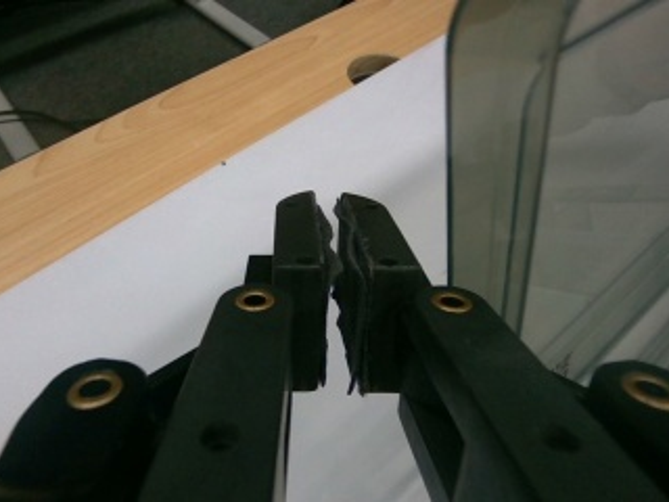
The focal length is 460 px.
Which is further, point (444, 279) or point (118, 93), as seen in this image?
point (118, 93)

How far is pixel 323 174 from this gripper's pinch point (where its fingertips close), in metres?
0.14

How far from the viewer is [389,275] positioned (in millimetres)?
85

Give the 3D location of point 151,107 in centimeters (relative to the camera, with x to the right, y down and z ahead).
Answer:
(-12.4, -9.7, 29.6)

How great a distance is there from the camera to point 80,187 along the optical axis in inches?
9.96

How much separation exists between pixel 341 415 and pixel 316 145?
0.490 ft

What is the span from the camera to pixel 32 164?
0.26 m

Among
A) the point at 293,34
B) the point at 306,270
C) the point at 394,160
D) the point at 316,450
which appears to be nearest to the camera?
the point at 306,270

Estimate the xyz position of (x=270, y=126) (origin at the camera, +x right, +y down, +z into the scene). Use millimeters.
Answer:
(-42, -82, 295)

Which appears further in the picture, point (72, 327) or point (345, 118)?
point (345, 118)

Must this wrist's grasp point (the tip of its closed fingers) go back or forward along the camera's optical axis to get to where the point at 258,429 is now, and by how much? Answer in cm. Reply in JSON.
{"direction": "back", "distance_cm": 5.5}

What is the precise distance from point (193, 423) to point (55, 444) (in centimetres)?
1.6

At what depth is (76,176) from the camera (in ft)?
0.84

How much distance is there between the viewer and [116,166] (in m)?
0.26

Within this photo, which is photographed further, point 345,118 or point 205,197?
point 345,118

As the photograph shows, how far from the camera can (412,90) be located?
0.966ft

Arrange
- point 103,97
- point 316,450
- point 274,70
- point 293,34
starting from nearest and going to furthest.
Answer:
point 316,450
point 274,70
point 293,34
point 103,97

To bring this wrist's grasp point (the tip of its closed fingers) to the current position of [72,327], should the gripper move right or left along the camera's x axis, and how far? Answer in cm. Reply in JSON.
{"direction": "left", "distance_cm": 10.8}

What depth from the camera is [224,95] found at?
30.9 cm

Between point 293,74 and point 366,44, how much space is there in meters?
0.07

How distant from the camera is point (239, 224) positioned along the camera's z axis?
0.731 feet

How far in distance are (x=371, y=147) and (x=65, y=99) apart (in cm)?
131.9

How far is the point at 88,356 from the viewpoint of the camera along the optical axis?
178 mm

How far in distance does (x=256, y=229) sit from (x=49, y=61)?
1.52 m

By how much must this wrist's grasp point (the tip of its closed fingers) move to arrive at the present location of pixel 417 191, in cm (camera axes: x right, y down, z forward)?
(4.8, -2.7, 13.7)

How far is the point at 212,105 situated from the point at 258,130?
1.59 inches

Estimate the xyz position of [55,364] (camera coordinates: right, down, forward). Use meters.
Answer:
(-0.114, 0.047, 0.176)
